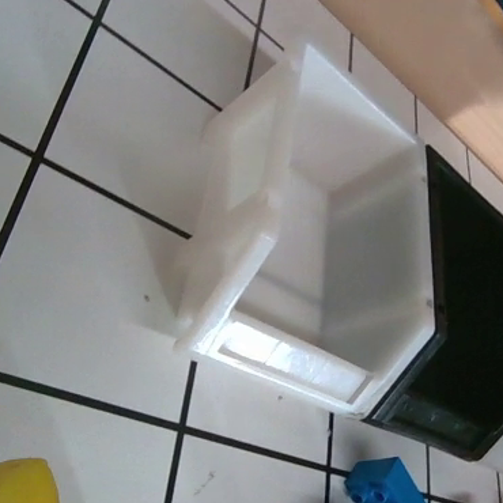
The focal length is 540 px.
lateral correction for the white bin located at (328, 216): right: 9 millimetres
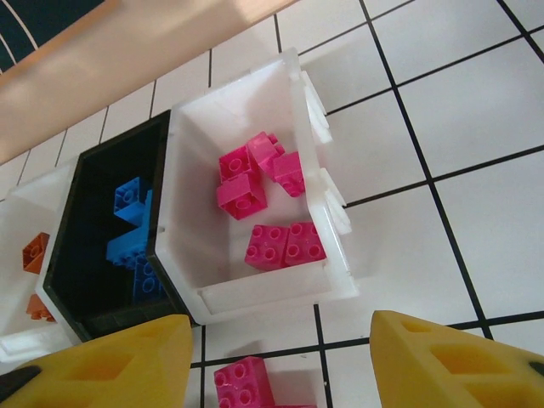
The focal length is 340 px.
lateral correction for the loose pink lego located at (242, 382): left: 22 millimetres
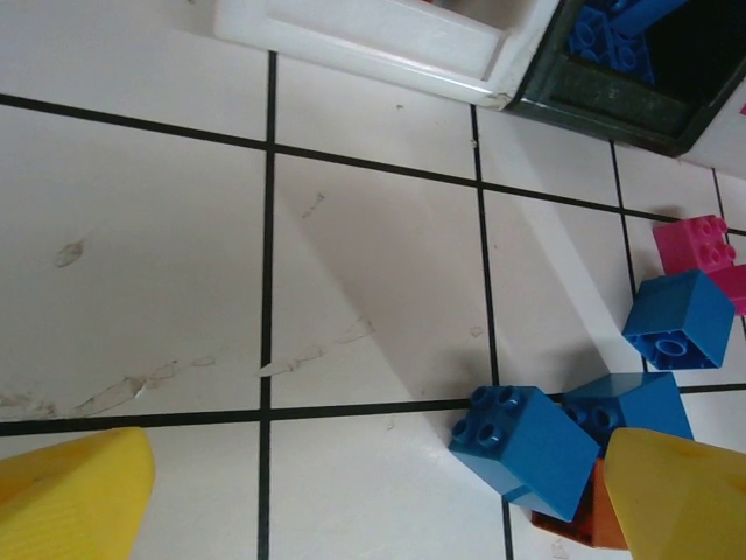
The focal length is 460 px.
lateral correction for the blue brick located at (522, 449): right: 52 millimetres
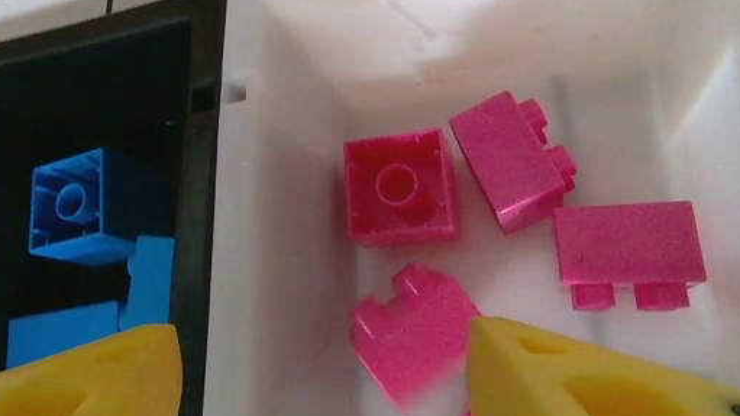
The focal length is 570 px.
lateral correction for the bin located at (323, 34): right: 2 millimetres
